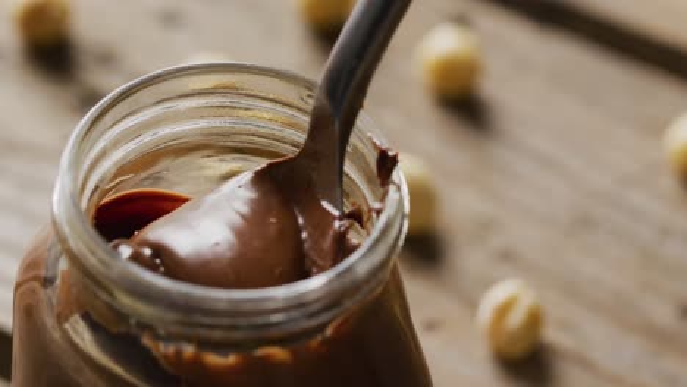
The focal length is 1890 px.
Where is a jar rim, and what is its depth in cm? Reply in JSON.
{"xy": [190, 292], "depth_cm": 26.5}
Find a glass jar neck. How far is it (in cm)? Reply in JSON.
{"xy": [241, 129], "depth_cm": 30.0}
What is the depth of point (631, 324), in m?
0.447
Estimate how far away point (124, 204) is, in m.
0.296
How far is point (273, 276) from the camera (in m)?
0.282
